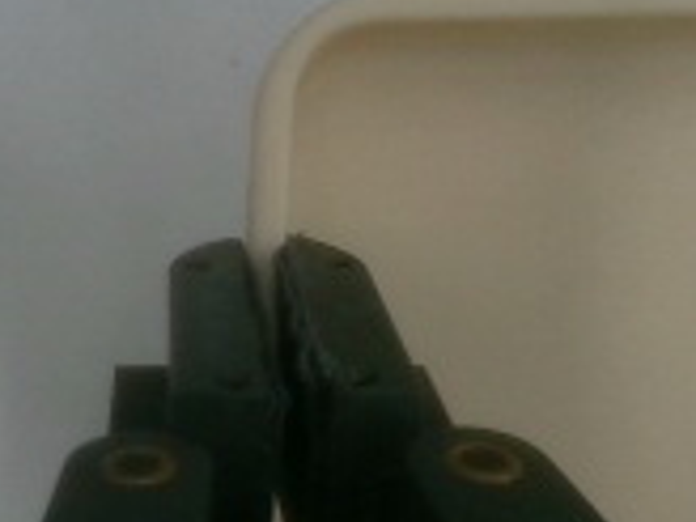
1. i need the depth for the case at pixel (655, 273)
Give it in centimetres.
10.8 centimetres
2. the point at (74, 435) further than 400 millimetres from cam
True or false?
False
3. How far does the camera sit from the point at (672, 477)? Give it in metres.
0.112 metres
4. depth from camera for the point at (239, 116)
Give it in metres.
0.194 metres
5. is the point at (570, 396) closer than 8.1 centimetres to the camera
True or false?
False
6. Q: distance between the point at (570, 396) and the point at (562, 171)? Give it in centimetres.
2.5 centimetres
